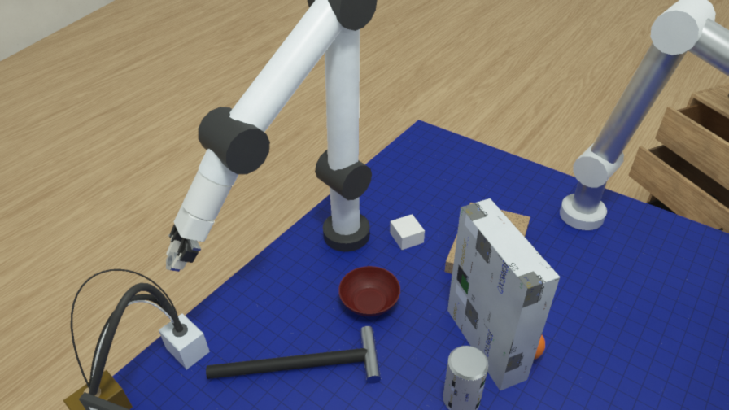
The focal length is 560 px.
[request] If you stretched a string from the hammer at 307,361 straight to the bowl at 369,290, how long would it be?
[reply] about 22.0 centimetres
[request] Measured from the camera, is the hammer at 307,361 farther than the box at 407,232? Return a boolean.
[reply] false
[request] How far into the scene is the spot at pixel 116,278, counting from the camera?
[reply] about 217.6 centimetres
[request] What is the range offset of the bowl at 369,290 behind the spot at pixel 498,350?
[reply] about 21.6 centimetres
[request] I want the one farther from the camera, the spot at pixel 181,221 or the spot at pixel 340,288.
[reply] the spot at pixel 340,288
[request] What is the distance between the camera and the spot at pixel 325,362?
[reply] about 105.0 centimetres
